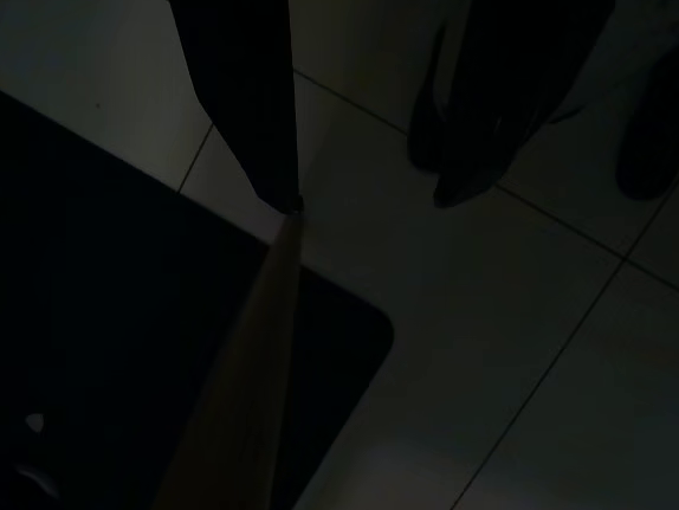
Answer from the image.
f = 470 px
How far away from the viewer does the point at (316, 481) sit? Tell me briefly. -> It's about 726 millimetres away.
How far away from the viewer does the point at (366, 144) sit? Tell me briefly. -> It's about 664 millimetres away.
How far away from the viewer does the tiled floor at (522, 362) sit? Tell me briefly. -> It's about 675 millimetres away.
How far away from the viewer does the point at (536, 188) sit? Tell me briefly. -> It's about 645 millimetres away.
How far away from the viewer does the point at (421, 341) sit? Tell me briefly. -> It's about 686 millimetres away.
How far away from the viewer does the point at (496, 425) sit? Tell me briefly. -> It's about 690 millimetres away.
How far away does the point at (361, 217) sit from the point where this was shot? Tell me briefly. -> The depth is 675 millimetres.
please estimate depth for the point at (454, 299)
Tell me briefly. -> Depth: 674 millimetres.
